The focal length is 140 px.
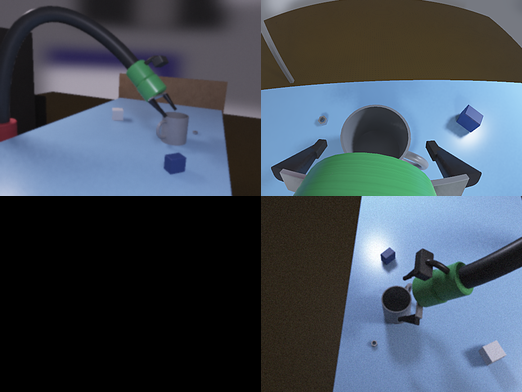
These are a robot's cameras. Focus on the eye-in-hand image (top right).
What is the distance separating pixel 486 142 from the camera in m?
0.237

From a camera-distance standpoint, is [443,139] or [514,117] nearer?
[443,139]

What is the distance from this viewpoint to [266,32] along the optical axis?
31.81 inches

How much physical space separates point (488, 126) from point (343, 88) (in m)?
0.338

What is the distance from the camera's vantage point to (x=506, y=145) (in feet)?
0.758

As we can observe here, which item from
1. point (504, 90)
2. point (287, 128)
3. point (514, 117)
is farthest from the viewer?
point (504, 90)

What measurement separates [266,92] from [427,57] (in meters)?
1.823

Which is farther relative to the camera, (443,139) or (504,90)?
(504,90)

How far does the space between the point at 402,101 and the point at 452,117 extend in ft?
0.358

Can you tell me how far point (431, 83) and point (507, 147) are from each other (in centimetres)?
24.5

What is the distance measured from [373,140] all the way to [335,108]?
4.00 inches

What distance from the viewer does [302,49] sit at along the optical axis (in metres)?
1.783

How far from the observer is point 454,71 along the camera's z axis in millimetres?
1688

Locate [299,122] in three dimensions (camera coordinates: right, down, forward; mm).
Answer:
(-185, 48, 234)

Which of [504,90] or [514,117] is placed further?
[504,90]

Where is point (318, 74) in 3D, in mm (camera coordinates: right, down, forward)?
(-868, -288, 1498)

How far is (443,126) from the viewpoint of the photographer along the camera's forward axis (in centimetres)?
25.4

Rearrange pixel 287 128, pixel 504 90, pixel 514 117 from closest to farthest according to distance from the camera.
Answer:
pixel 287 128
pixel 514 117
pixel 504 90

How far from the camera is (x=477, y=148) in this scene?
22.8cm

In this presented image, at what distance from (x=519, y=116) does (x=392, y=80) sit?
51.43 inches

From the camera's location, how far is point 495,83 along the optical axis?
0.342 metres

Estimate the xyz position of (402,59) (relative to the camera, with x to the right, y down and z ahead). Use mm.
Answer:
(139, -499, 1730)

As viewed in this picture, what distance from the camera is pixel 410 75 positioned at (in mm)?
1568
